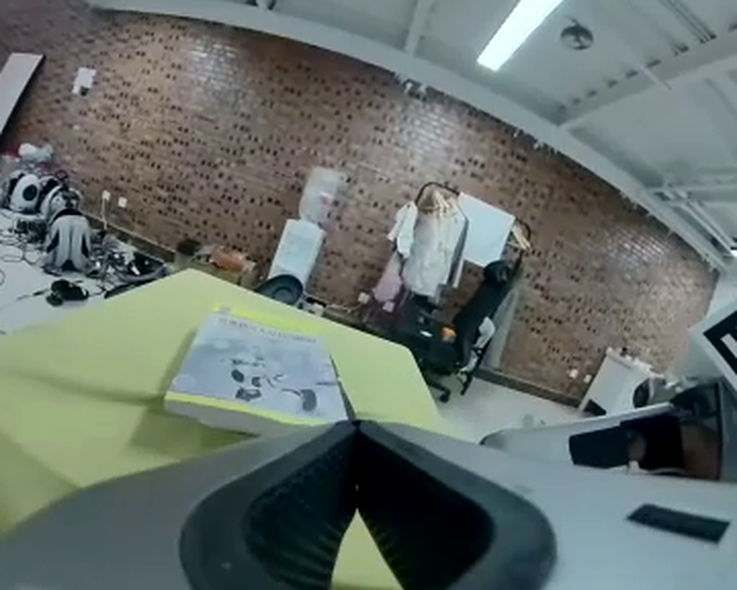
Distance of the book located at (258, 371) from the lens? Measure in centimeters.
36 cm
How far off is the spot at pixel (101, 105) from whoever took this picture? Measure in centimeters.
226 cm
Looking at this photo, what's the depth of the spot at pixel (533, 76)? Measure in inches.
92 in
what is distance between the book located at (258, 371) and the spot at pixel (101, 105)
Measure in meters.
3.89 m
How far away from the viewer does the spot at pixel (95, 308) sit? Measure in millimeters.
376 mm
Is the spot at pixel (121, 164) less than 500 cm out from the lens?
Yes
